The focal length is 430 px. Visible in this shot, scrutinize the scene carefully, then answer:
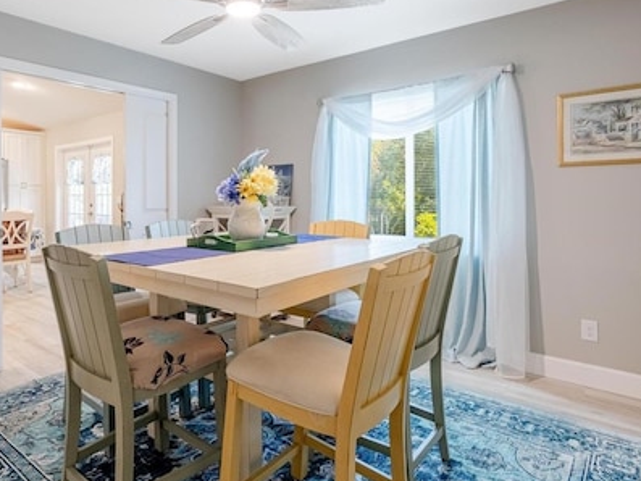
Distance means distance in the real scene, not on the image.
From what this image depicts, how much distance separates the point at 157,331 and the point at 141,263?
0.90ft

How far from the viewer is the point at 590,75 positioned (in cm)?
291

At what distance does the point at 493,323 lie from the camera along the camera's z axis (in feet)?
10.7

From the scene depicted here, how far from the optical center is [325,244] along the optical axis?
232 centimetres

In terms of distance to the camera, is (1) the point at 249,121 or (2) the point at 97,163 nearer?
(1) the point at 249,121

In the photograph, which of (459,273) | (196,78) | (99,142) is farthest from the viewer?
(99,142)

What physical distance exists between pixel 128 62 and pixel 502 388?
366 centimetres

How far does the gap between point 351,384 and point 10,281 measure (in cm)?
574

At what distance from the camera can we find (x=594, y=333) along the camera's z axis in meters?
3.05

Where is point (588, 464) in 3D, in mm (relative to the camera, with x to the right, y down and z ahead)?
(1123, 949, 2171)

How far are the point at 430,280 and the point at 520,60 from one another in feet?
7.48

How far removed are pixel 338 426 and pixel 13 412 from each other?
1995mm

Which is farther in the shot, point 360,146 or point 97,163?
point 97,163

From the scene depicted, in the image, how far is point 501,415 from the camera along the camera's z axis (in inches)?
101

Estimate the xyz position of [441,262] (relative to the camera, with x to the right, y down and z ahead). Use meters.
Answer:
(0.44, 0.07, 1.72)

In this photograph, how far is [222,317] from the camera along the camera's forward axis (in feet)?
12.2

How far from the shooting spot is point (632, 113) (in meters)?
2.82

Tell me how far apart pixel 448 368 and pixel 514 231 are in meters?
1.04

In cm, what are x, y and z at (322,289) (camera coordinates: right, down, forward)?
(-1, 16, 150)

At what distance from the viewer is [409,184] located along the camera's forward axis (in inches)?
146

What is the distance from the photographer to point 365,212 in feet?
12.6

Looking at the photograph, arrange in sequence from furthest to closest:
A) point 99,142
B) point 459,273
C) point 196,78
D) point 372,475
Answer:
point 99,142 > point 196,78 > point 459,273 > point 372,475
